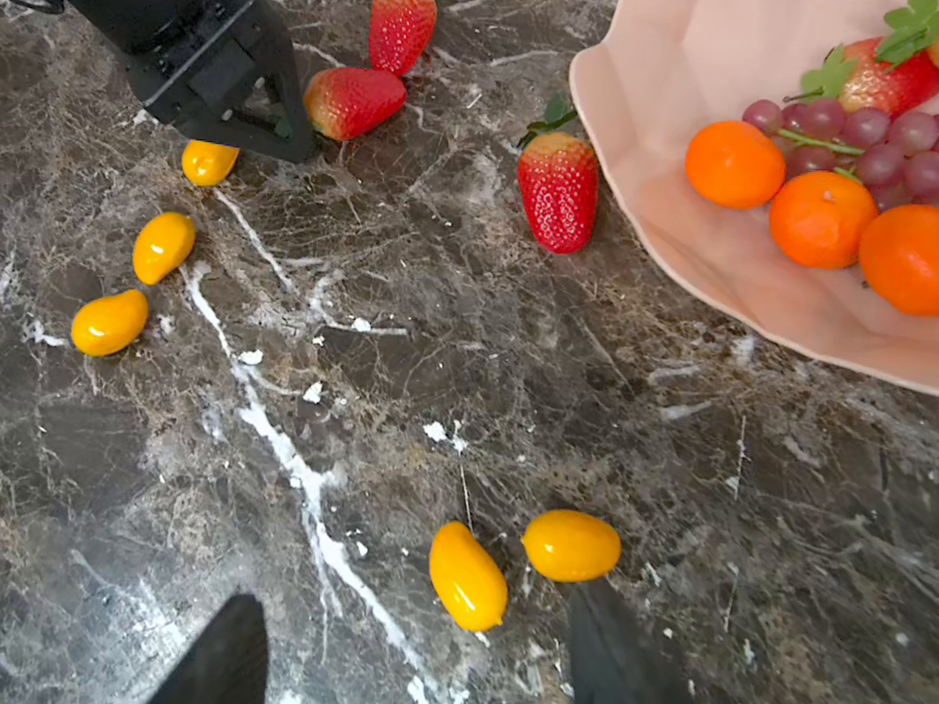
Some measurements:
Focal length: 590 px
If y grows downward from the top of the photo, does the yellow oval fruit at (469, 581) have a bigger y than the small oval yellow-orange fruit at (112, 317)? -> yes
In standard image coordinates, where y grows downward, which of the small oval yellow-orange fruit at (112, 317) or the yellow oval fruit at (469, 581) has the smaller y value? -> the small oval yellow-orange fruit
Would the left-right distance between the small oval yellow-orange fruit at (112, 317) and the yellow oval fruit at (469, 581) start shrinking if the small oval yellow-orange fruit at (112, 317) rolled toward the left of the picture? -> no
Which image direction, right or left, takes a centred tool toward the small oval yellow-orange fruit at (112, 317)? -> left
